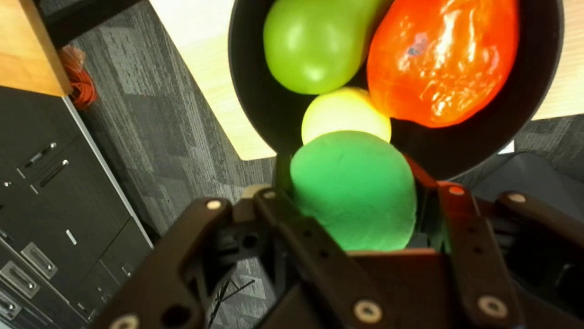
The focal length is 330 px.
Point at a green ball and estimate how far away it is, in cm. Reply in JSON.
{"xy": [351, 175], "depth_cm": 13.4}
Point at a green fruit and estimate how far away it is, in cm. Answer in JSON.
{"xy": [319, 31], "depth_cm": 18.2}
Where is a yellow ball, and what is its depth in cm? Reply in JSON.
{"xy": [341, 110], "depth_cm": 20.7}
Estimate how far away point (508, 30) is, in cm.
15.5
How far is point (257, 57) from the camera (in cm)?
22.6
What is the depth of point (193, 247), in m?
0.095
